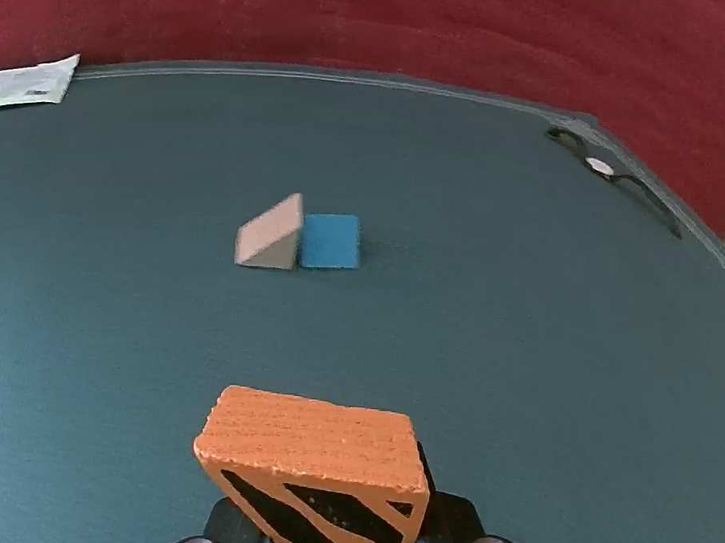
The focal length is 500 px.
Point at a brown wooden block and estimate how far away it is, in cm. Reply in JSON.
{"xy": [325, 478], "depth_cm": 8.0}
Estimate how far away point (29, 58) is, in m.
0.381
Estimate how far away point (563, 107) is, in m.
0.557
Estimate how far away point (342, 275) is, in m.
0.247
